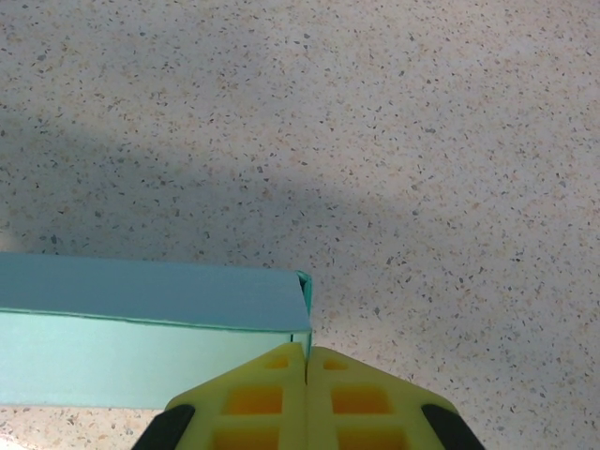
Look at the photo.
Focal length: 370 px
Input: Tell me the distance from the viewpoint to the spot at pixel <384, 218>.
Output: It's roughly 0.23 m from the lens.
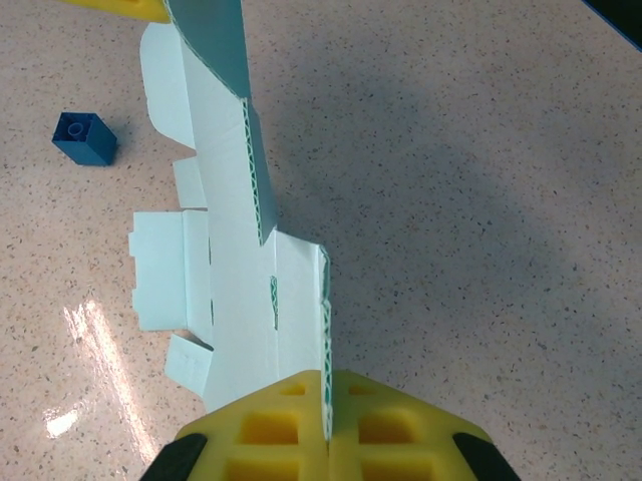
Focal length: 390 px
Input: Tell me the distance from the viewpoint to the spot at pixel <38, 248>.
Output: It's roughly 0.35 m from the lens.
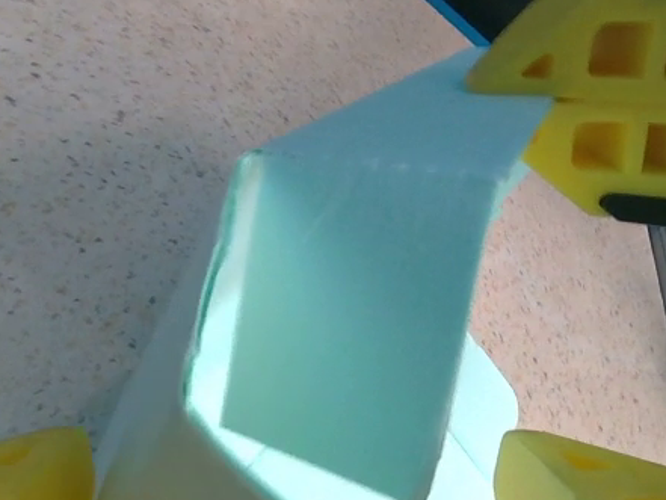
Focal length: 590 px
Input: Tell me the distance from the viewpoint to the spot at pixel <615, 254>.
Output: It's roughly 0.52 m from the lens.
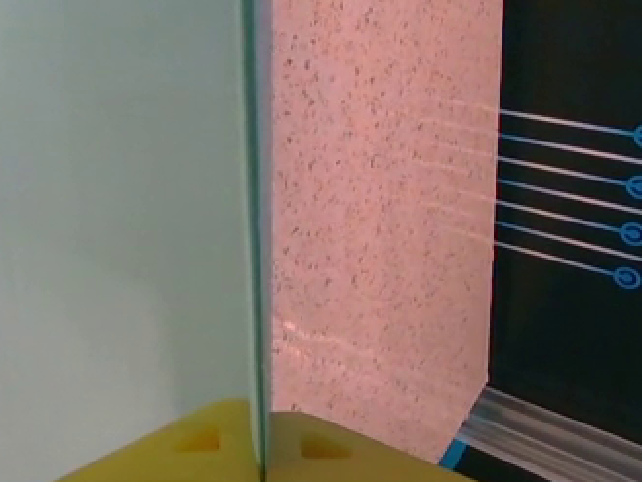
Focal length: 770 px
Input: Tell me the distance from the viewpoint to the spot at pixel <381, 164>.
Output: It's roughly 0.37 m from the lens.
